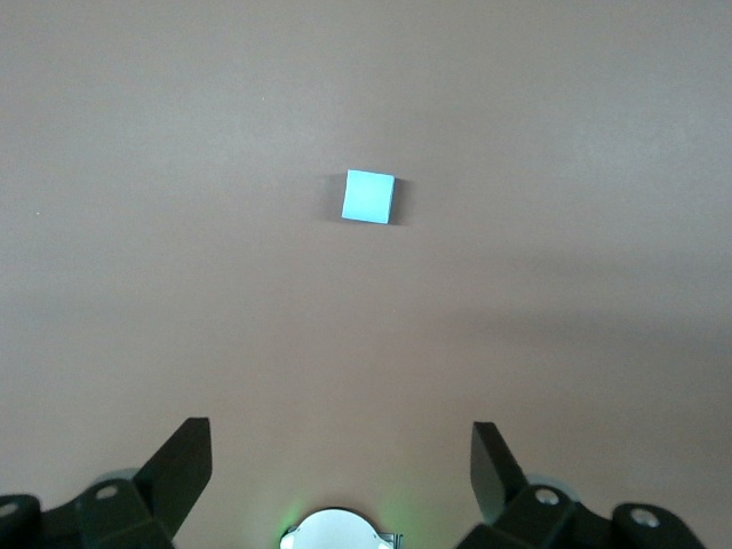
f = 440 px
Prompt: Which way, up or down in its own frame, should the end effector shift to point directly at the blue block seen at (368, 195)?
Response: up

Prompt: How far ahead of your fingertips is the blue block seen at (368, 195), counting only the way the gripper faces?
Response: 414 millimeters

